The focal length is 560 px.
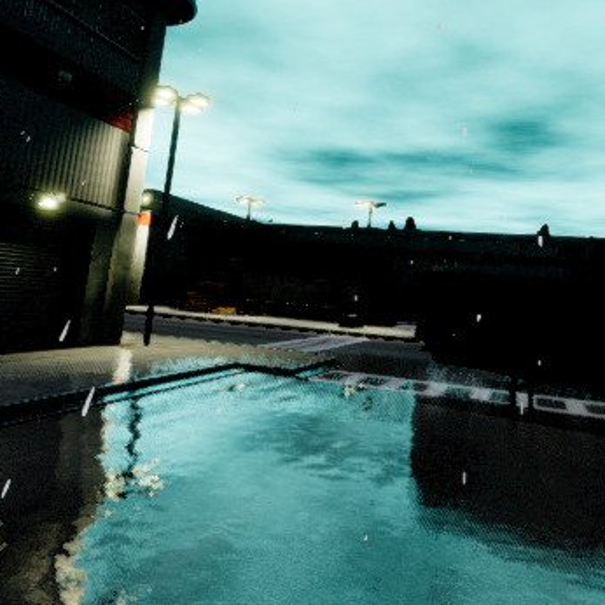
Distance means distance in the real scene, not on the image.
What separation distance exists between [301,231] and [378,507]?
64427 millimetres

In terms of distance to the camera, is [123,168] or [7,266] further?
[123,168]

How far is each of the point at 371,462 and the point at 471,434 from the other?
3.53m

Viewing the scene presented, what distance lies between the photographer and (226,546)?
6699 mm

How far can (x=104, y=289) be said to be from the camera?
21308mm

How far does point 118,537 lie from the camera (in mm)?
6792

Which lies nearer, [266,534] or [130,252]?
[266,534]

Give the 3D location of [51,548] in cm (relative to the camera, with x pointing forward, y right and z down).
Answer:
(648, -249, 239)

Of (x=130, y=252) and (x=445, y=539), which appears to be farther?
(x=130, y=252)

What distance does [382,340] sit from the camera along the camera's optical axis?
38.2 meters

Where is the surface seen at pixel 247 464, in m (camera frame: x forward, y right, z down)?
(9.60, -0.82, 2.45)

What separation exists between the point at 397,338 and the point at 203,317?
48.9ft

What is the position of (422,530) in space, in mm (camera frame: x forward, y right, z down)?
(7355, 1502, 2710)

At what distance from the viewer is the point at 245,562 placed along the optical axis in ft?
20.9

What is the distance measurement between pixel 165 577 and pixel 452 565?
2.94 metres

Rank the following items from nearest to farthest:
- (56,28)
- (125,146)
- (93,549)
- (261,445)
(93,549), (261,445), (56,28), (125,146)

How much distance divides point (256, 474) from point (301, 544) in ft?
7.85

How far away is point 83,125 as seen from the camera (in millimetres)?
19097

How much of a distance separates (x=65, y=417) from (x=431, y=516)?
7.51 m

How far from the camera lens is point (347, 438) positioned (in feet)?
38.1

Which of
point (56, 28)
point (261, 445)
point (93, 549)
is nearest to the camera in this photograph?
point (93, 549)

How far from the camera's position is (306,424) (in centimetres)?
1260

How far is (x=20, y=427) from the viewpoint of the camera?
36.0 ft
